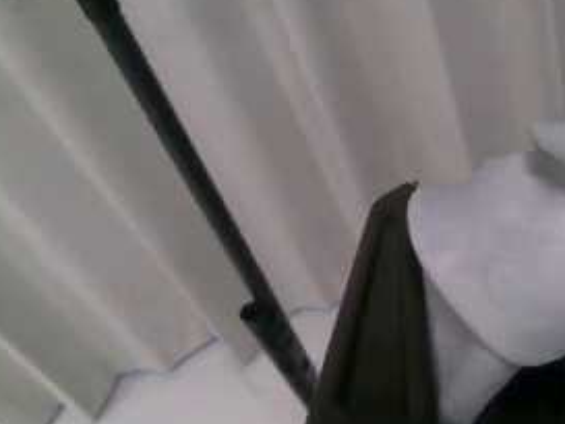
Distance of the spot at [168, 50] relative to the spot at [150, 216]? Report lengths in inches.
13.5 inches.
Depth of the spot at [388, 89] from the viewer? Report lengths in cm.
125.0 centimeters.
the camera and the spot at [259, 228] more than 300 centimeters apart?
Nope.
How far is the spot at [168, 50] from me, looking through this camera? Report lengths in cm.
114.3 centimeters.
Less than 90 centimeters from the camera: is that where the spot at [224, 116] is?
Nope.
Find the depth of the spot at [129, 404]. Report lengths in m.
1.611 meters.
